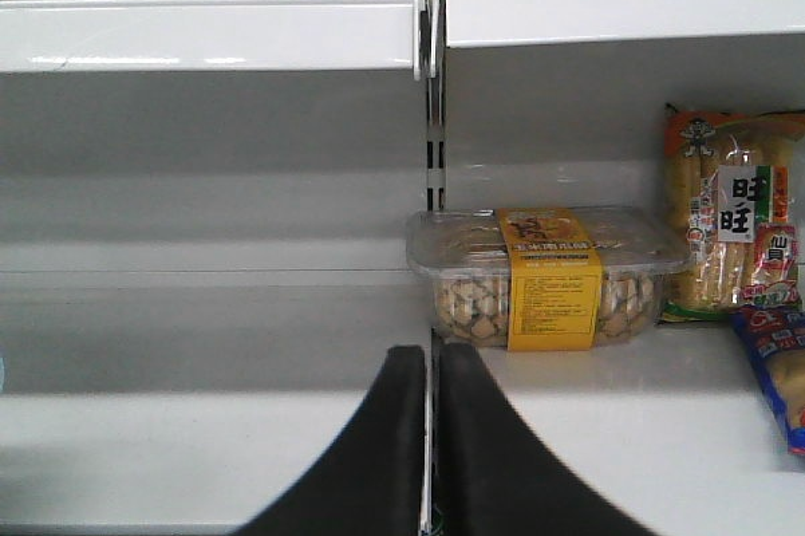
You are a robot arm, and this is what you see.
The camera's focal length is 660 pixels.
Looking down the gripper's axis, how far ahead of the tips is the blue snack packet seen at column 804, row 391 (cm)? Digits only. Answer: 28.7
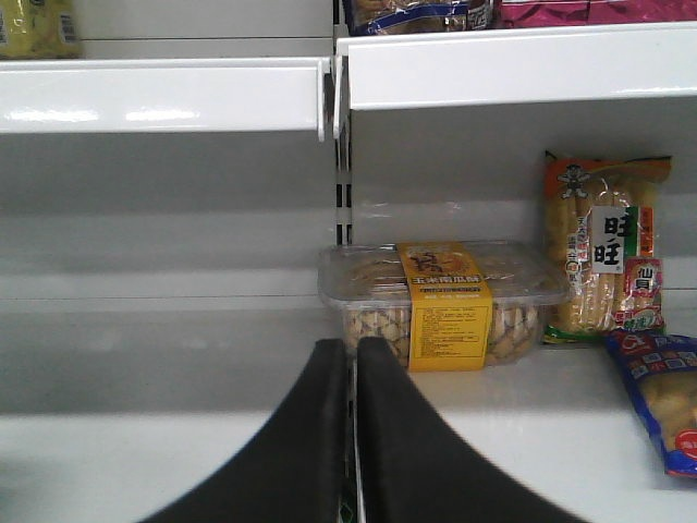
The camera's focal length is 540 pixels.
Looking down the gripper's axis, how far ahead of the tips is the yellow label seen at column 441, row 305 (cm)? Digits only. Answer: 33.2
